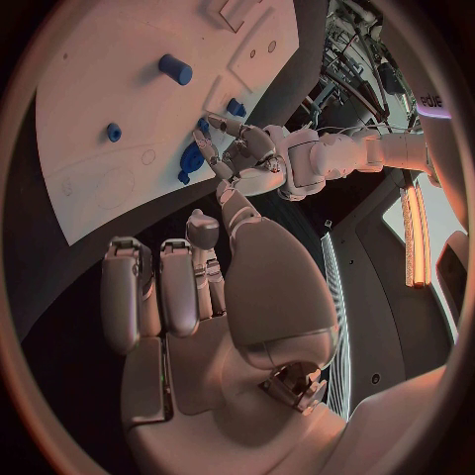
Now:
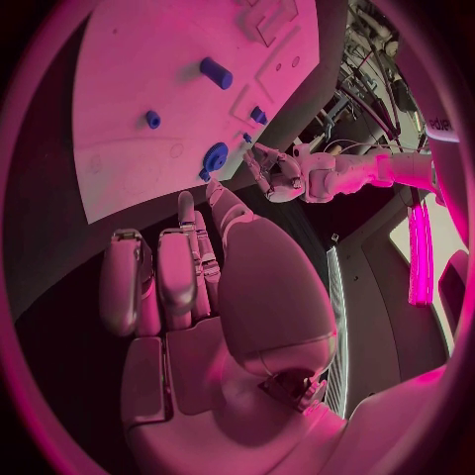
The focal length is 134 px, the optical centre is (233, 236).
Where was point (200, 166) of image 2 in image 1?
[178, 169]
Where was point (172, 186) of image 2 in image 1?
[150, 194]
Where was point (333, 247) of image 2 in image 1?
[327, 234]
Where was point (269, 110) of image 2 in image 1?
[248, 101]
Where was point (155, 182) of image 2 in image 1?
[131, 193]
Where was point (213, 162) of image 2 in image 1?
[190, 163]
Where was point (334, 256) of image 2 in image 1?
[329, 242]
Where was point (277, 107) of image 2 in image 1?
[257, 97]
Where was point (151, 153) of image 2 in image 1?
[121, 165]
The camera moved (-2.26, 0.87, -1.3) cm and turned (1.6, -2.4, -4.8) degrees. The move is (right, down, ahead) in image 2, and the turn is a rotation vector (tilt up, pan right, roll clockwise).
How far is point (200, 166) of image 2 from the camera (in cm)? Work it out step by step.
Same point in image 1: (178, 169)
Lens distortion: too large to triangulate
Depth by eye ≈ 26.7 cm
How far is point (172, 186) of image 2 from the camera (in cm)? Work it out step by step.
Same point in image 1: (150, 194)
Lens distortion: too large to triangulate
Depth by eye ≈ 24.6 cm
